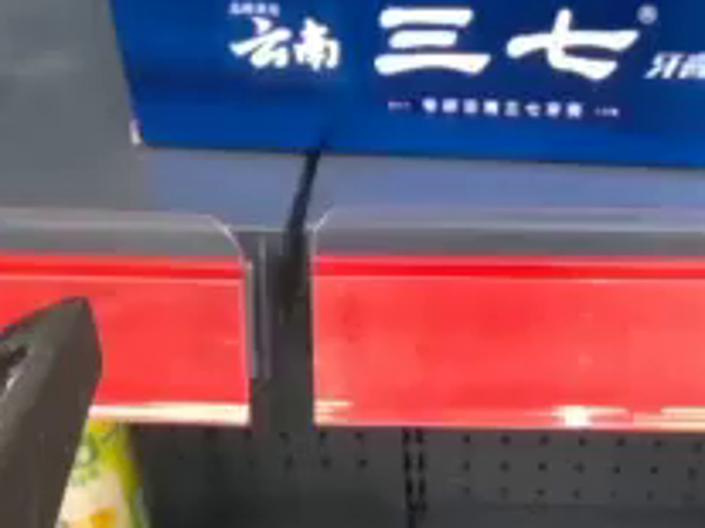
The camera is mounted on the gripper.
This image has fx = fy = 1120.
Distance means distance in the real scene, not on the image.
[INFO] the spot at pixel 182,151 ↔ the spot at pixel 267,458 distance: 45.1 cm
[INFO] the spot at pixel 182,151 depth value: 28.5 cm
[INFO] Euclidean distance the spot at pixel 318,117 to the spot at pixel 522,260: 6.3 cm
